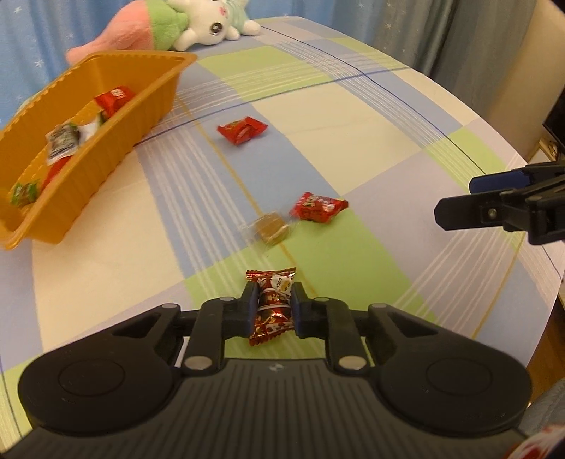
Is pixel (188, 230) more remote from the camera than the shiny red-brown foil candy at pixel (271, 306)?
yes

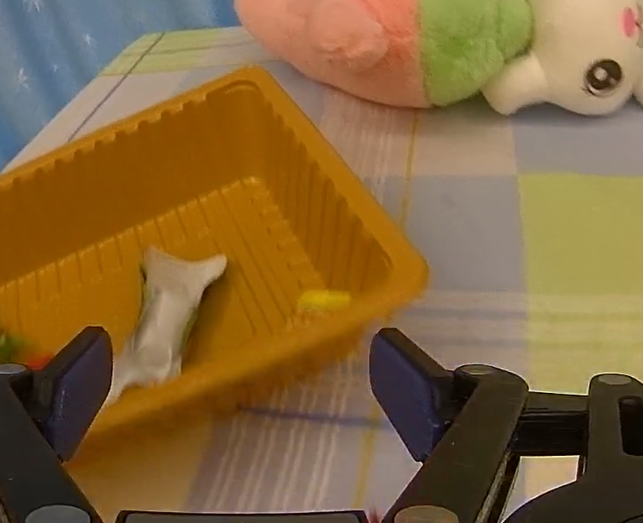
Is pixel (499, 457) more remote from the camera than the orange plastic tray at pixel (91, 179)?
no

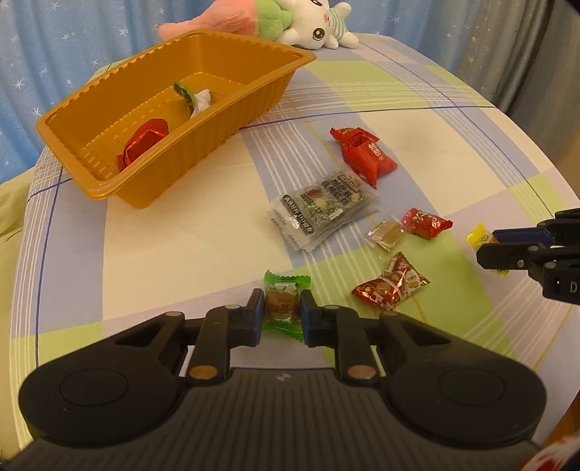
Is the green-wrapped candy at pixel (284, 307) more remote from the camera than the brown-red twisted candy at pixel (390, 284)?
no

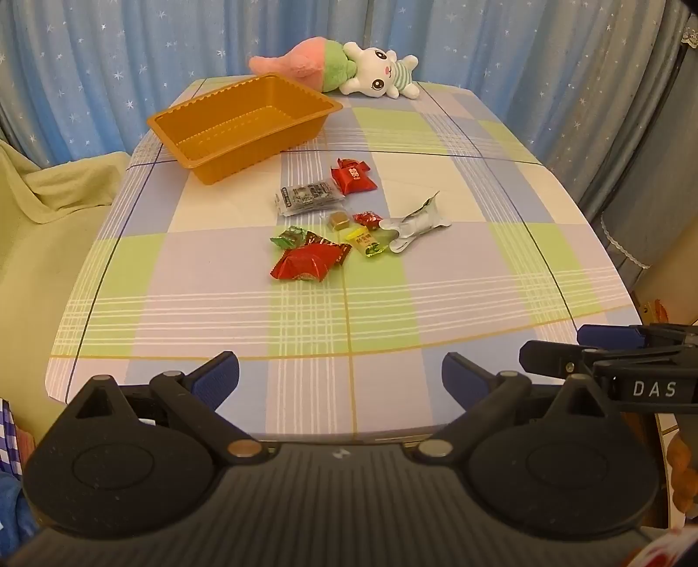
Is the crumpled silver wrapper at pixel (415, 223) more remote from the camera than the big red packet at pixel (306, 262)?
yes

